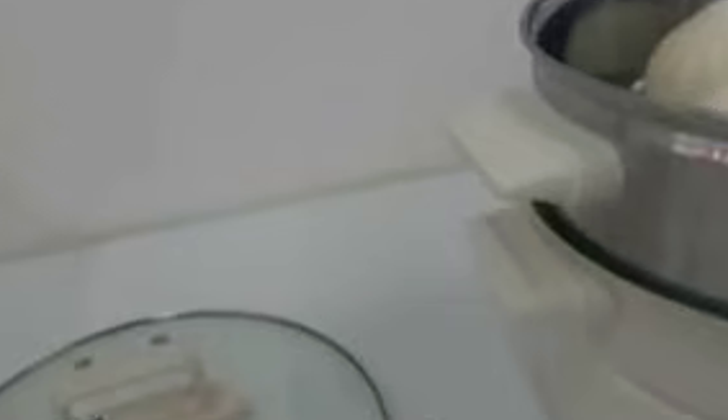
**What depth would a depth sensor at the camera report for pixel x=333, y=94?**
27.6 in

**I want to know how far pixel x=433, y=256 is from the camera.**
25.0 in

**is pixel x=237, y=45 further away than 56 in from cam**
no

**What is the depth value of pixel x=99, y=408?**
17.8 in

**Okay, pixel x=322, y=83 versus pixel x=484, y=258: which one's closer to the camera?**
pixel x=484, y=258

